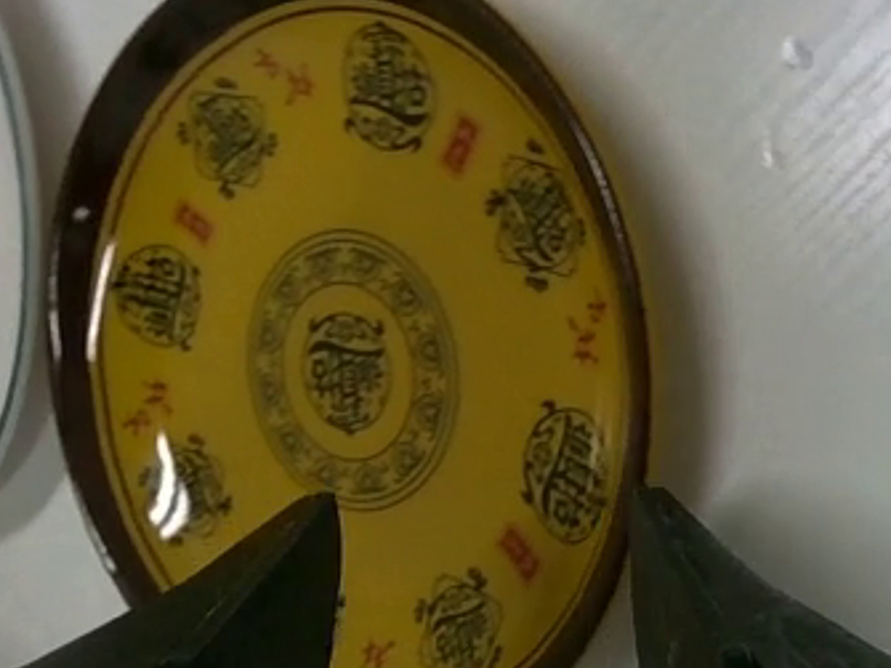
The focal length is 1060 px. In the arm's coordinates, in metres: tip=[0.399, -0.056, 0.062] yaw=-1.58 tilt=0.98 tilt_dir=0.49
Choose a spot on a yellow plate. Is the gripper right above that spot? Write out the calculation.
Yellow plate: at (349, 347)
Where the gripper would land: (579, 491)
Offset right in the image ≈ -0.053 m
Offset up in the image ≈ 0.023 m
Image right, in the arm's axes = (cos(yaw), sin(yaw)) = (cos(-1.58), sin(-1.58)) = (-0.009, -1.000)
Image up, in the arm's axes = (-sin(yaw), cos(yaw)) = (1.000, -0.009)
Move = offset right × image right + offset up × image up = -0.053 × (-0.009, -1.000) + 0.023 × (1.000, -0.009) = (0.023, 0.053) m
Target = tip + move = (0.399, -0.056) + (0.023, 0.053) = (0.422, -0.003) m
Length of the move = √(0.023² + 0.053²) = 0.058 m
Lined up (within 0.02 m)? 0.058 ≥ 0.02, so no
